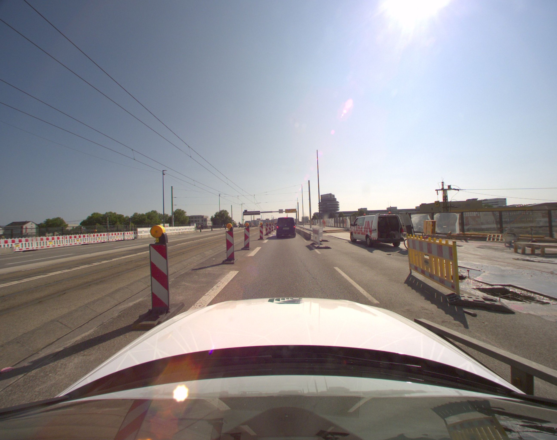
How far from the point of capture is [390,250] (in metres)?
11.0

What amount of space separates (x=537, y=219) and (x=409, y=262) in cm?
1400

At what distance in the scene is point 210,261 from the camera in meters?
8.04

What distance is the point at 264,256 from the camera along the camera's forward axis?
364 inches

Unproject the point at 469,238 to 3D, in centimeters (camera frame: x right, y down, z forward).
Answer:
(1337, 138, 1491)

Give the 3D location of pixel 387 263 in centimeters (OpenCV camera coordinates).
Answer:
(373, 155, 740)

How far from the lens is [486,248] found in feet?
38.5

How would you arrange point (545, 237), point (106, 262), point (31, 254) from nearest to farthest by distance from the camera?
point (106, 262), point (545, 237), point (31, 254)

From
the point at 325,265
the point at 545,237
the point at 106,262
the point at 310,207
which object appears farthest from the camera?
the point at 310,207

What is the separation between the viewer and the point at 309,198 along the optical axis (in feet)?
140

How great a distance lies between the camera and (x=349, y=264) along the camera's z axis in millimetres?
7248

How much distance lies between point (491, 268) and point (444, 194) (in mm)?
25728

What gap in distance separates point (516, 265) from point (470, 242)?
7713 millimetres

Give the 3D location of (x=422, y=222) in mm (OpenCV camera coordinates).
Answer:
(12411, 354, 18507)

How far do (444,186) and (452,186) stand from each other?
1132mm

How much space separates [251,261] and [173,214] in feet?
135

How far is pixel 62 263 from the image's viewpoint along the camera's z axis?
8324mm

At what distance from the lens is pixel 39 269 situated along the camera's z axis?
7.23m

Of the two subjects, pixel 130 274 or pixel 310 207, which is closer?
pixel 130 274

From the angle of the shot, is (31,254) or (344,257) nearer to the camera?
(344,257)

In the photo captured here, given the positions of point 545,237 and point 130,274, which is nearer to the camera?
point 130,274

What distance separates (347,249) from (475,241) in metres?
10.1

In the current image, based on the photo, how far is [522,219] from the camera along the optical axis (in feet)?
43.8
